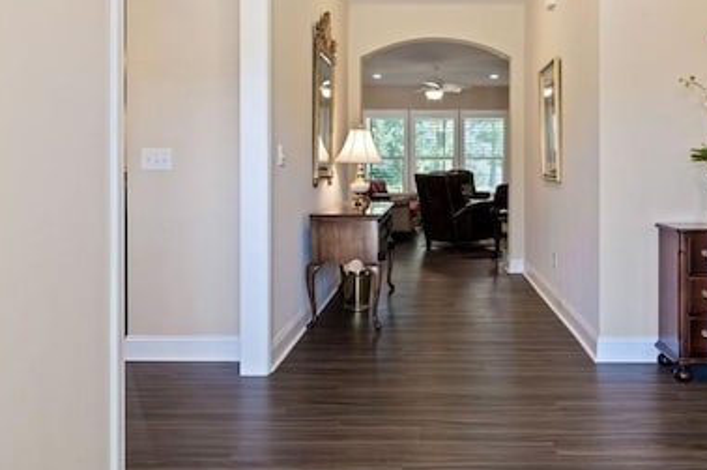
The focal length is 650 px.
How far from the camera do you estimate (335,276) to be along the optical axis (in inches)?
220

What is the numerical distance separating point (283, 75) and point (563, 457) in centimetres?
252

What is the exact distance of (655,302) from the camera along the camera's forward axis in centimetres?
353

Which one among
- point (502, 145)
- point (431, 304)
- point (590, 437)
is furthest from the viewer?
point (502, 145)

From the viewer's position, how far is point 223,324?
3.82 meters

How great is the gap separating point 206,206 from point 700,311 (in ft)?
8.80

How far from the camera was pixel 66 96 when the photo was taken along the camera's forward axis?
1.62 meters

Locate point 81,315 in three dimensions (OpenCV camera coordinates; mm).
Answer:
(-663, 191, 1737)

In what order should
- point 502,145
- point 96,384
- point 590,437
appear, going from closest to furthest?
point 96,384 < point 590,437 < point 502,145

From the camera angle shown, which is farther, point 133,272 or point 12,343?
point 133,272

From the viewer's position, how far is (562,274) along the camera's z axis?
15.3ft

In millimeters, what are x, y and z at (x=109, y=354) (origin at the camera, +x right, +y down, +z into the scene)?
(-639, 311, 1873)

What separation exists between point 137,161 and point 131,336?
968mm

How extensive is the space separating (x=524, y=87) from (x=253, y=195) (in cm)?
393

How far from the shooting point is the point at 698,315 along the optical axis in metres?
3.19

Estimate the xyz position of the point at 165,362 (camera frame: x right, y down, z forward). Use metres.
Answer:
(-1.01, 0.68, 3.84)

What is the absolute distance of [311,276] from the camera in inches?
176

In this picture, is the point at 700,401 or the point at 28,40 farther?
the point at 700,401

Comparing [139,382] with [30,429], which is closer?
[30,429]

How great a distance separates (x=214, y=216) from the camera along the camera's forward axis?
3753 mm

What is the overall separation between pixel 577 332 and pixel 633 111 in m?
1.45

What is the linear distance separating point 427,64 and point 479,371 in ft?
24.2

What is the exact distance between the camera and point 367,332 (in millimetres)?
4366
